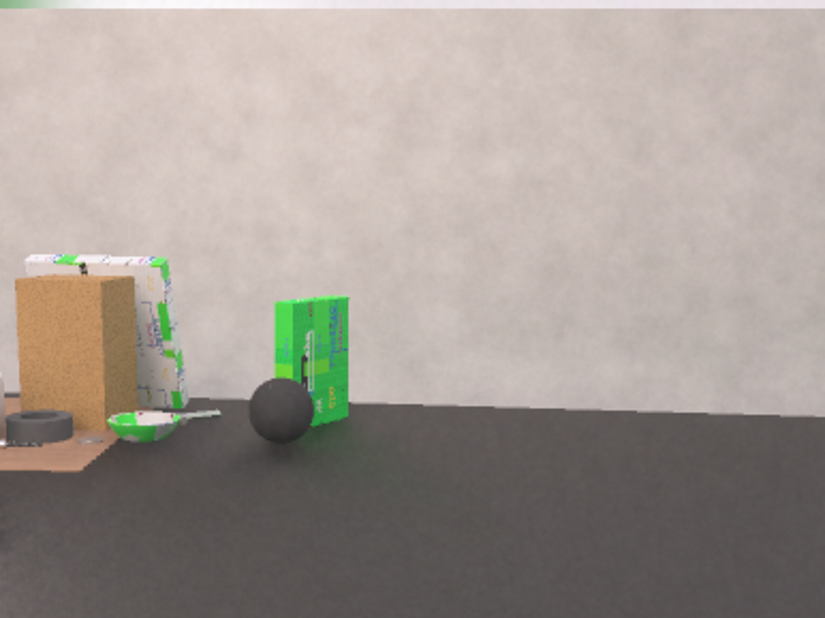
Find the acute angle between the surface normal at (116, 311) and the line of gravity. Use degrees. 90°.
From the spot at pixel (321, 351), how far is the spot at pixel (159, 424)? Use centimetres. 16.7 cm.
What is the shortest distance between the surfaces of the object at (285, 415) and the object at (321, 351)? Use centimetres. 1.1 cm.
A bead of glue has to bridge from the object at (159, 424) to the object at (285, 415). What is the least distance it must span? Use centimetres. 6.4 cm.
